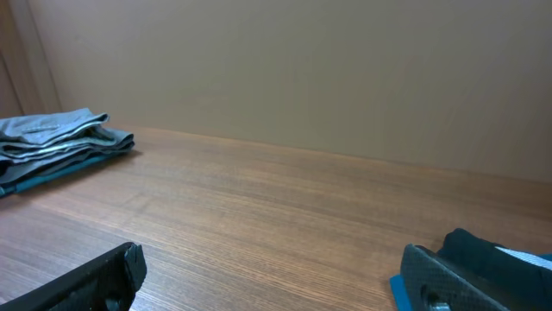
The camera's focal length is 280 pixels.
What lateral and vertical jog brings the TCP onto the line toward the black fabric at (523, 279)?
Right: 0.264 m and down: 0.171 m.
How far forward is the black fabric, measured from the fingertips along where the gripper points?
0.143 m.
